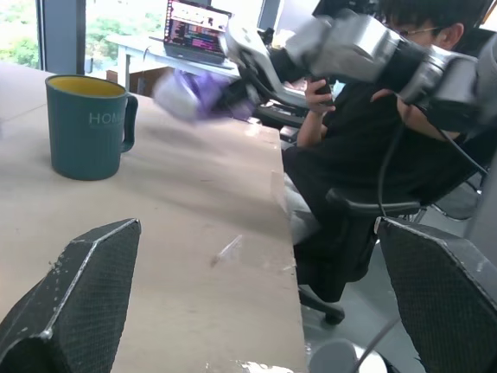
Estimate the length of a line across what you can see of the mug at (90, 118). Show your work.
Actual size ≈ 11.4 cm
Edges: (89, 77), (94, 180)
Size in the image = √((94 − 89)² + (180 − 77)²) = 103 px
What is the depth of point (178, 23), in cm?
142.7
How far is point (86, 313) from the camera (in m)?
0.066
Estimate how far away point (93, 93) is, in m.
0.372
